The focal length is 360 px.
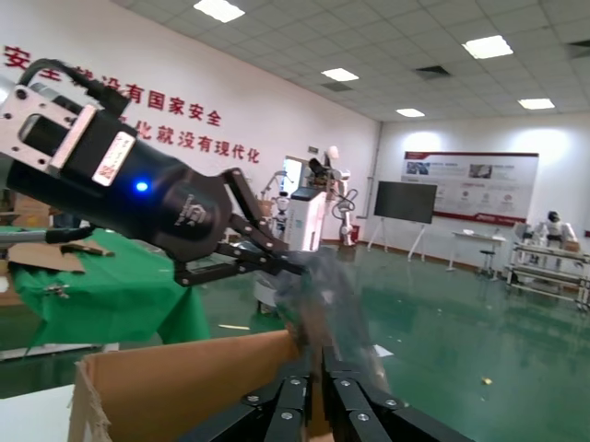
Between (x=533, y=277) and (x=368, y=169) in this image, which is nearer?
(x=533, y=277)

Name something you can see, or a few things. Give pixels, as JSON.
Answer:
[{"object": "bag", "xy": [327, 299]}]

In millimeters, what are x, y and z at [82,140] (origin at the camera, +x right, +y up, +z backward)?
(-110, 43, -184)

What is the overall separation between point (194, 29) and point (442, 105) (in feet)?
15.729

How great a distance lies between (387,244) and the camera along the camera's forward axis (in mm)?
7721

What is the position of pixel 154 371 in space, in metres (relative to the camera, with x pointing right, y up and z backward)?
(-0.188, -0.196, -0.474)

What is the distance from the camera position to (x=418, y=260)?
7309mm

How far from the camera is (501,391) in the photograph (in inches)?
95.64

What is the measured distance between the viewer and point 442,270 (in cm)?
674.6

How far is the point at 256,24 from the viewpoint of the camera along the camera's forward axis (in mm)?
5265

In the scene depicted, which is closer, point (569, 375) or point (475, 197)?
point (569, 375)

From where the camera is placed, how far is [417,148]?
7827 mm

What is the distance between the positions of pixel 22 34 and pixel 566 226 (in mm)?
8250

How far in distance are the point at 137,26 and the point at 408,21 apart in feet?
13.085

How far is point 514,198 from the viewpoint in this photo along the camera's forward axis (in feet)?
21.421

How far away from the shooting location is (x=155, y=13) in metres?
5.363

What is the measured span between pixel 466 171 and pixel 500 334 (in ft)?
14.151

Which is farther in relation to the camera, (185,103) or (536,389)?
(185,103)
